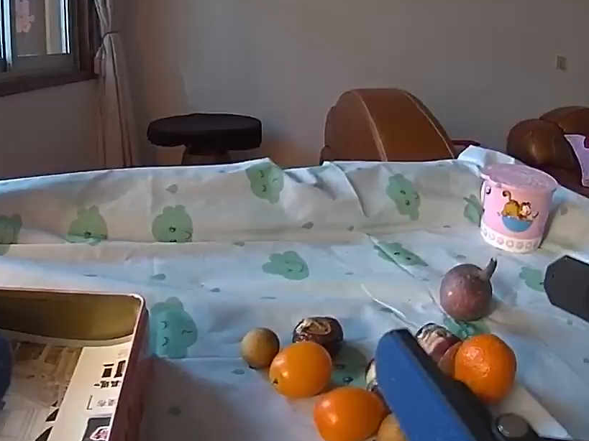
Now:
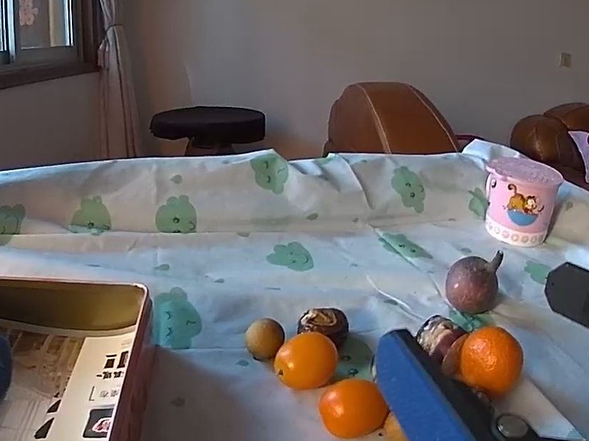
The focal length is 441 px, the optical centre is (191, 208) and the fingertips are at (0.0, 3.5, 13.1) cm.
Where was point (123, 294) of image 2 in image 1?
[119, 304]
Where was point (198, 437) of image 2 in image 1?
out of view
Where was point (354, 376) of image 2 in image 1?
[349, 384]
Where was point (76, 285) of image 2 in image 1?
[73, 295]
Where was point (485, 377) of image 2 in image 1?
[478, 384]
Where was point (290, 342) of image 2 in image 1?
[285, 352]
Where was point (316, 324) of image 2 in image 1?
[311, 333]
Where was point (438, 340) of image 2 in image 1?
[432, 347]
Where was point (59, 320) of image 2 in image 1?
[57, 330]
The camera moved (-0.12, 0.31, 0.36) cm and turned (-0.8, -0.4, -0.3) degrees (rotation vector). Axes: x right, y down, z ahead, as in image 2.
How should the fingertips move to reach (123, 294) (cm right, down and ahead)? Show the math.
Match in image 1: (119, 304)
Lens distortion: small
With the camera's turn undone = (119, 304) rotated by (0.8, 0.4, 0.3) degrees = (122, 297)
Parallax in y = 297 - 294 = 3 px, too small to triangulate
Depth ≈ 28.8 cm
Right of the camera ≈ -4.6 cm
Down from the camera ≈ 5.8 cm
From the fingertips = (right, down, depth) - fingertips = (-4.6, 5.8, 28.8) - (0.0, 3.5, 13.1) = (-4.6, 2.3, 15.7) cm
Between the fingers? no
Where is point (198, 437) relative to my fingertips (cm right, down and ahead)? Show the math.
Match in image 1: out of view, so can't triangulate
Depth ≈ 21.6 cm
Right of the camera ≈ 0.4 cm
Down from the camera ≈ 12.4 cm
From the fingertips = (right, down, depth) - fingertips = (0.4, 12.4, 21.6) - (0.0, 3.5, 13.1) = (0.4, 8.9, 8.5) cm
Between the fingers? no
